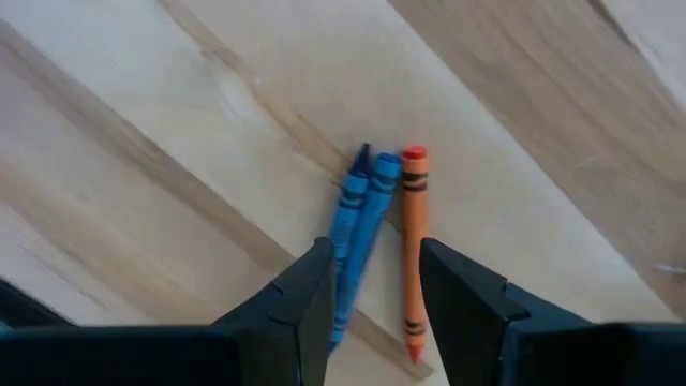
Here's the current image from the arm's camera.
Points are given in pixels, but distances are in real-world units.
point (455, 191)–point (153, 239) distance: 5 inches
closest to lens, point (267, 295) or point (293, 94): Point (267, 295)
point (401, 18) to point (72, 164) straight line: 5 inches
deeper object, point (153, 239) vs point (323, 99): Point (153, 239)
depth to point (401, 18): 4 inches
point (72, 164) observed depth: 5 inches
distance between point (267, 295) and point (293, 94): 3 inches
point (455, 191) observed depth: 5 inches
